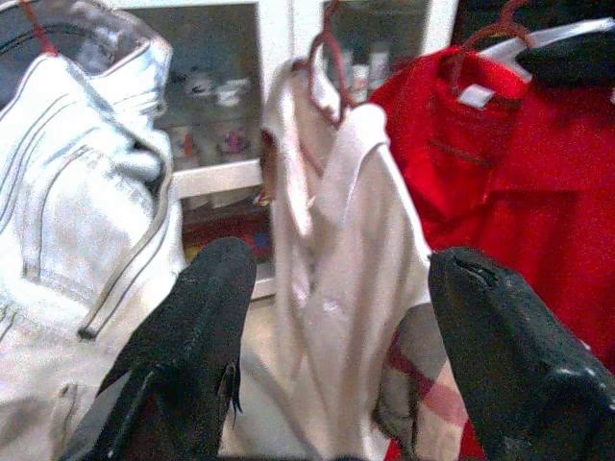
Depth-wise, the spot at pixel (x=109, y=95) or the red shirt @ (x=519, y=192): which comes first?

The spot at pixel (x=109, y=95) is in front.

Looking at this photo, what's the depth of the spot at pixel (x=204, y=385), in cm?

The spot at pixel (x=204, y=385) sits about 6.6 cm away.

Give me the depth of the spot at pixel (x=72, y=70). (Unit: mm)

It's about 230 mm away.

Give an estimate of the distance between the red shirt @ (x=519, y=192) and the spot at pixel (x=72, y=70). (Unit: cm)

Roughly 34.3 cm.

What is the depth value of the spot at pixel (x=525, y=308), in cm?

About 6.8 cm from the camera.

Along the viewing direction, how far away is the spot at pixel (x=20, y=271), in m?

I'd estimate 0.206 m.

